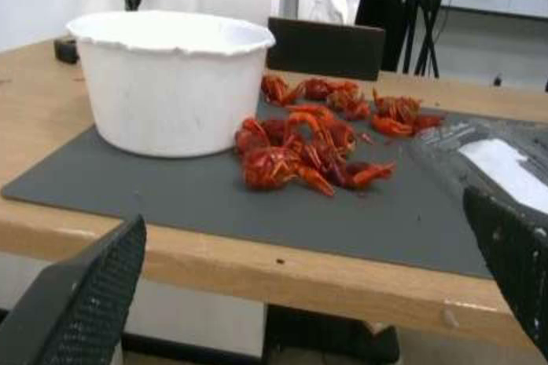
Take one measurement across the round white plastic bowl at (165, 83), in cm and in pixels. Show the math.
True size ≈ 18.7 cm
Edges: (86, 83), (259, 83)
Size in pixels = 259 - 86 = 173 px
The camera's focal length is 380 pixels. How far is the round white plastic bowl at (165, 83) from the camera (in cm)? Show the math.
Depth = focal length * true size / size in pixels = 380 * 18.7 / 173 = 41.1 cm
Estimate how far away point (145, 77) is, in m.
0.379
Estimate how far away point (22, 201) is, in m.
0.346
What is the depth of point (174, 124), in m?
0.402
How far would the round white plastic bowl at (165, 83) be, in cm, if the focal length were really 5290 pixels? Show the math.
Depth = focal length * true size / size in pixels = 5290 * 18.7 / 173 = 571.8 cm
